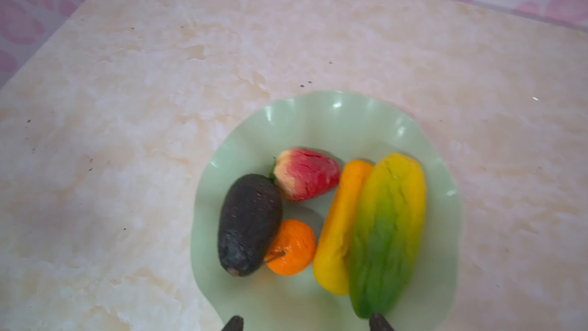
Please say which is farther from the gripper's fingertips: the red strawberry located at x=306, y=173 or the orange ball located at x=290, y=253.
red strawberry
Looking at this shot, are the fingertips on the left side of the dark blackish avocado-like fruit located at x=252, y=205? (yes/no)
No.
